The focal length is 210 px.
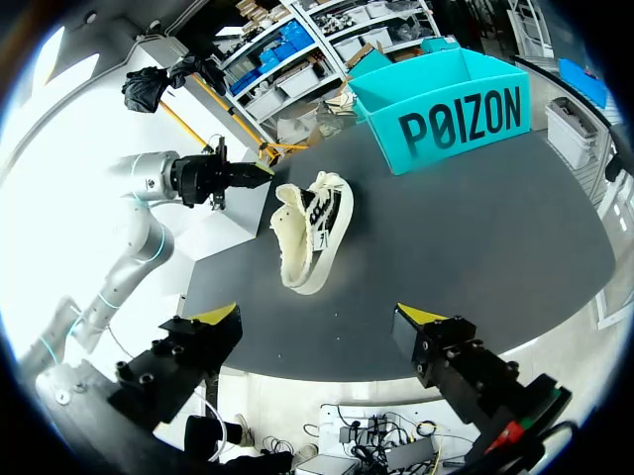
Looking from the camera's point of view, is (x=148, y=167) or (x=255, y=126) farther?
(x=255, y=126)

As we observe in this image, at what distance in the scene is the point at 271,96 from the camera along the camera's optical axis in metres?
1.847

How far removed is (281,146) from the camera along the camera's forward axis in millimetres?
2119

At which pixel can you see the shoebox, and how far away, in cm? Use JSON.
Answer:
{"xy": [452, 113], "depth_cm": 27.2}

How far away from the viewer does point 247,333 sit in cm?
40.4

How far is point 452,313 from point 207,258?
2.422 feet

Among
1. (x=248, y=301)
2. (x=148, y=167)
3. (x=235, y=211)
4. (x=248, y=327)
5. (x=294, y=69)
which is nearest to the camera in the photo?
(x=148, y=167)

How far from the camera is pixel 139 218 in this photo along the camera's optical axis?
261 mm

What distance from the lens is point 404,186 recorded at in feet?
1.261

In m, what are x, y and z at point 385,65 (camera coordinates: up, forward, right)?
(1.445, 1.262, 0.575)

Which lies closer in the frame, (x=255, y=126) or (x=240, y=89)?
(x=240, y=89)

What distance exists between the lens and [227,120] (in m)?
1.933

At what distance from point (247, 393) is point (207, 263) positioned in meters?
1.093

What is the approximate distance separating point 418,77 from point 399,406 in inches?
48.93

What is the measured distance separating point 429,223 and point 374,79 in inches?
17.44

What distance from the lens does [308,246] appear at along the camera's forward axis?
1.119 feet

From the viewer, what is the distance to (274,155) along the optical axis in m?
2.250

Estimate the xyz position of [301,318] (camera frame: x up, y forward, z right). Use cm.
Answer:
(-15.0, 35.7, -3.0)

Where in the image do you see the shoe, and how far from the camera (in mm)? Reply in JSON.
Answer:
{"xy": [312, 229], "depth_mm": 340}
